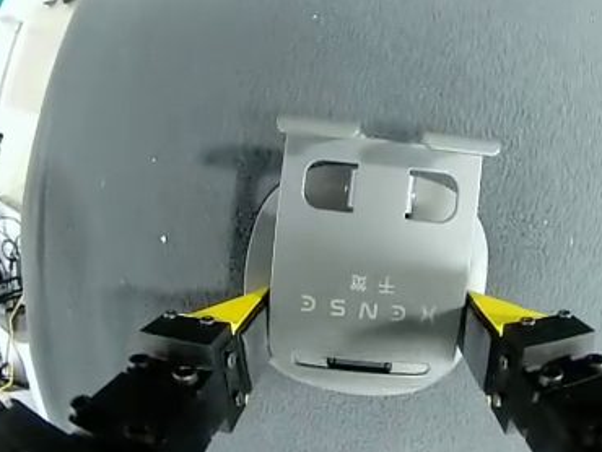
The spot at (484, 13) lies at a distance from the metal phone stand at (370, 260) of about 0.102m.
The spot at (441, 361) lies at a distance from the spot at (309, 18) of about 0.129m.
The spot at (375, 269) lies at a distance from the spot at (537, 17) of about 0.118m.
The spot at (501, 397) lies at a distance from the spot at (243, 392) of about 0.065m.
